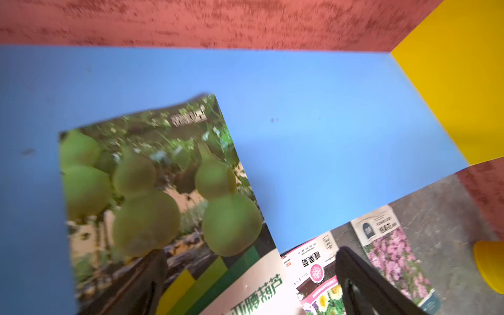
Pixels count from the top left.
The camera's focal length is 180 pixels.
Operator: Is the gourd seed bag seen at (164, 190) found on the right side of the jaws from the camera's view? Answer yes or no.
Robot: No.
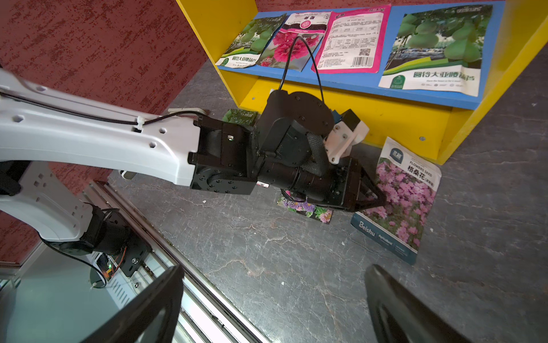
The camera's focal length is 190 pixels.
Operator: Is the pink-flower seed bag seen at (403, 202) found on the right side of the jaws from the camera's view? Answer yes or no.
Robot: Yes.
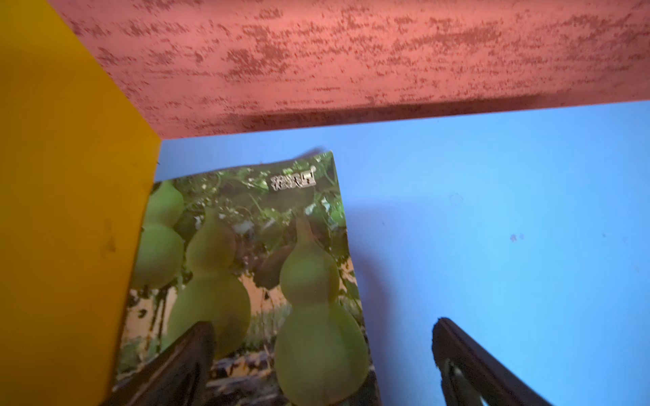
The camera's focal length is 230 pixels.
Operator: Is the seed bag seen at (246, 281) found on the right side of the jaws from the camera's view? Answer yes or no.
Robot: No.
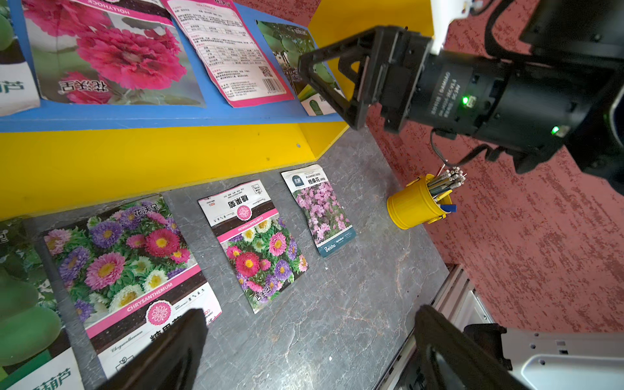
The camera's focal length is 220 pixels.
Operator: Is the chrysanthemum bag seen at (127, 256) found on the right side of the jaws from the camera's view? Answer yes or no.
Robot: No.
